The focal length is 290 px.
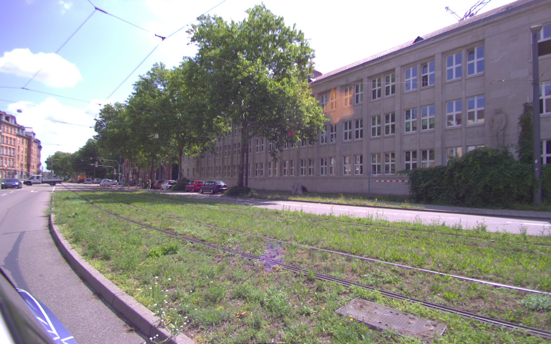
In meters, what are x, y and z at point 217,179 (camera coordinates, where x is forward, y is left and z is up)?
(51.90, 9.74, -1.42)

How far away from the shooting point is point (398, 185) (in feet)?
80.4

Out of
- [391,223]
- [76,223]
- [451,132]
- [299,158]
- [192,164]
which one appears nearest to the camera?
[76,223]

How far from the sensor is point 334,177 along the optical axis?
98.7 feet

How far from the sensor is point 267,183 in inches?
1560

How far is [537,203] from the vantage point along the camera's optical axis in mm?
13886

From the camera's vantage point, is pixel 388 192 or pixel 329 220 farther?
pixel 388 192

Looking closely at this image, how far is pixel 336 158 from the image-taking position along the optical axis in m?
30.1

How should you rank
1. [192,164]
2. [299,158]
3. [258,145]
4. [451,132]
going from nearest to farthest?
[451,132] < [299,158] < [258,145] < [192,164]

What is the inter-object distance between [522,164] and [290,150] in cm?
2436

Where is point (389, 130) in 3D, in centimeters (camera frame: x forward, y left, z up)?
(2966, -1222, 408)

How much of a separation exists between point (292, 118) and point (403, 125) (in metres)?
9.71

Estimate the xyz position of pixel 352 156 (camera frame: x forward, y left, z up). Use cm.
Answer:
(2877, -819, 146)

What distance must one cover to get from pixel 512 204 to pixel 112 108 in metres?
73.6

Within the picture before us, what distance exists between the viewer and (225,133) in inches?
1733

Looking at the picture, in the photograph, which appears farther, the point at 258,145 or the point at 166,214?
the point at 258,145

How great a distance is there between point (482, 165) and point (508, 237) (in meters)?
9.48

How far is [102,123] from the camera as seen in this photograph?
6483 cm

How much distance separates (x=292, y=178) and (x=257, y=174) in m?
8.45

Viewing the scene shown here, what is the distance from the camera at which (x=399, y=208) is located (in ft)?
50.0

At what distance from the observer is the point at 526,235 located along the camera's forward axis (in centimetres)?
855

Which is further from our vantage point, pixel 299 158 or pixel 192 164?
pixel 192 164

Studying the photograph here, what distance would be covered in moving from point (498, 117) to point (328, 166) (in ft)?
68.9
